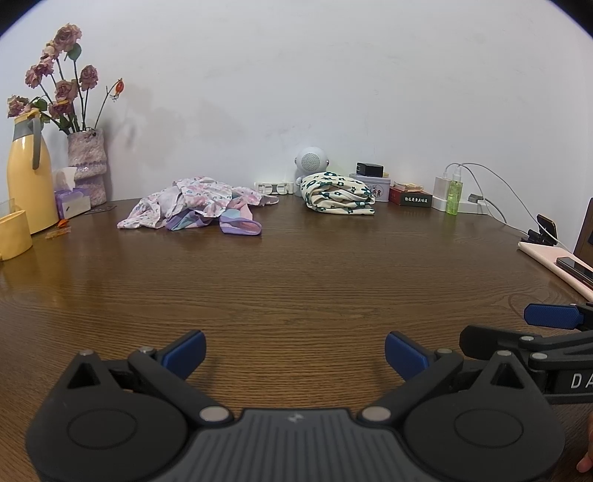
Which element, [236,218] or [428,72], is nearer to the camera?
[236,218]

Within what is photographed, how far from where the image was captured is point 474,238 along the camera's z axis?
458 millimetres

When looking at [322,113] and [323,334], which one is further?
[322,113]

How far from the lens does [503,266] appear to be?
0.341 m

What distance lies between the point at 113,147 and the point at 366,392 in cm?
93.5

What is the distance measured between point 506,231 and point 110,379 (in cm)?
76.4

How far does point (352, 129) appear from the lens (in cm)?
68.7

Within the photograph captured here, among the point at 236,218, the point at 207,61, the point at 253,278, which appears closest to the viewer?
the point at 253,278

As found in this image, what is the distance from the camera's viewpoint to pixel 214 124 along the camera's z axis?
0.674 meters

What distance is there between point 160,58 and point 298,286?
0.813 meters

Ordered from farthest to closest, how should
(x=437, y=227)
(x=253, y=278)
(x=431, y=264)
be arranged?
(x=437, y=227) > (x=431, y=264) > (x=253, y=278)

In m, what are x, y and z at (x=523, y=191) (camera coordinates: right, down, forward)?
(0.841, -0.284, 0.734)

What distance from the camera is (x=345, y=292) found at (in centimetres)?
26.8

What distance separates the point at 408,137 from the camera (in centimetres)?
69.0

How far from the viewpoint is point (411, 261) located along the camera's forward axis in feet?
1.122

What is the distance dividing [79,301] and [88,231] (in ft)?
1.014

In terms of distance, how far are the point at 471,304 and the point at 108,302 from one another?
1.228ft

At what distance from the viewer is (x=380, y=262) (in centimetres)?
33.6

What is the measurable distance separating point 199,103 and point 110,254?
53.9 cm

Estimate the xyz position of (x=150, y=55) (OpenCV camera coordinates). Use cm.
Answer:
(-44.2, -64.1, 55.8)

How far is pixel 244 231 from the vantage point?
0.409 m

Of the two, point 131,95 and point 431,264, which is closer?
point 431,264

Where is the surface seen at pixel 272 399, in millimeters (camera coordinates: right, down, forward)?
(-14, 78, 151)
